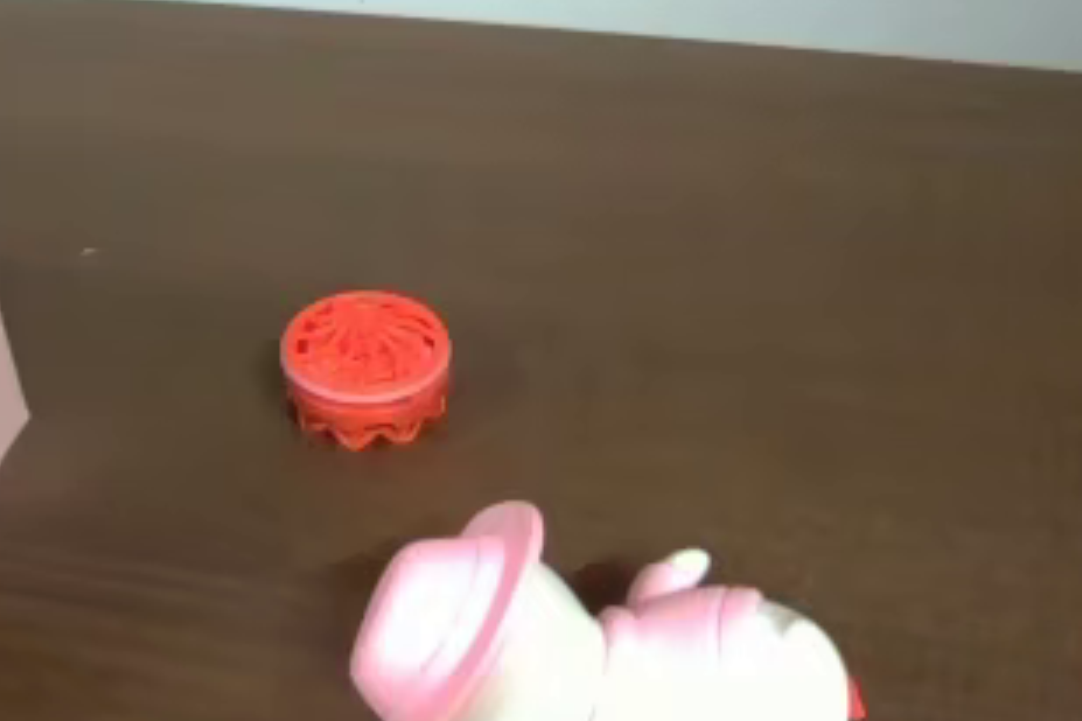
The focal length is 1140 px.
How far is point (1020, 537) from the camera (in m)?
0.32
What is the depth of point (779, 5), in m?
0.57
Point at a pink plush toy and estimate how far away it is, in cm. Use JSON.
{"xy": [607, 698], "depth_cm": 23.8}
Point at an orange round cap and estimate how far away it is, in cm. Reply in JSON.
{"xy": [369, 362], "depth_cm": 34.0}
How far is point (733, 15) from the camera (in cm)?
57.9
